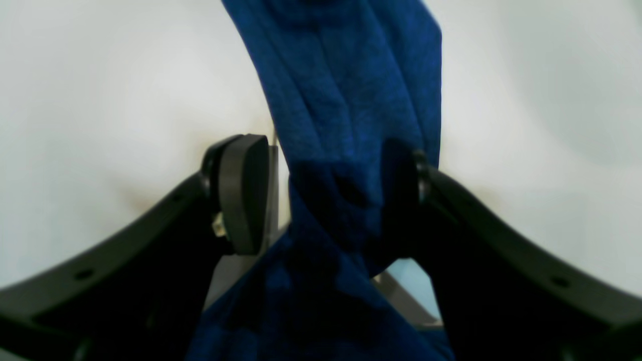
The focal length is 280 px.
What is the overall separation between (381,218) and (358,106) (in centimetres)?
4.7

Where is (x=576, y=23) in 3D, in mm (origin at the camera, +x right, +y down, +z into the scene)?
(119, -74, 127)

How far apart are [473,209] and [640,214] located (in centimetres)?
13.7

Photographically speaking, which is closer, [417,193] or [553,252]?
[417,193]

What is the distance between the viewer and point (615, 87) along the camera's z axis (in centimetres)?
12.9

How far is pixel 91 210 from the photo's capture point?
0.436ft

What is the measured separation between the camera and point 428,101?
117mm

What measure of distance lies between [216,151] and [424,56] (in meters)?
0.090

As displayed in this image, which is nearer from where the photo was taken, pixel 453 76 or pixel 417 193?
pixel 417 193

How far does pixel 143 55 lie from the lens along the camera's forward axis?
126 millimetres

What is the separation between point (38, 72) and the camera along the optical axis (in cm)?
12.7

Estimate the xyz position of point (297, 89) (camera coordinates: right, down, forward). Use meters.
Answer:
(-0.010, -0.036, 0.109)

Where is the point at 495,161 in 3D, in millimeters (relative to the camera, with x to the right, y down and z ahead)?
(84, -9, 132)

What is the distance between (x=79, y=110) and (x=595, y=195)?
0.253m

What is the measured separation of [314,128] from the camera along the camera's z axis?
0.111 metres

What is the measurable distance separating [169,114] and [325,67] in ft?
0.249

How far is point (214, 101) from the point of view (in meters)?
0.128

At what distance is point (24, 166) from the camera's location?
0.131m

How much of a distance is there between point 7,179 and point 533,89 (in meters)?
0.257

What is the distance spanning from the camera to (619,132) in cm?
13.1
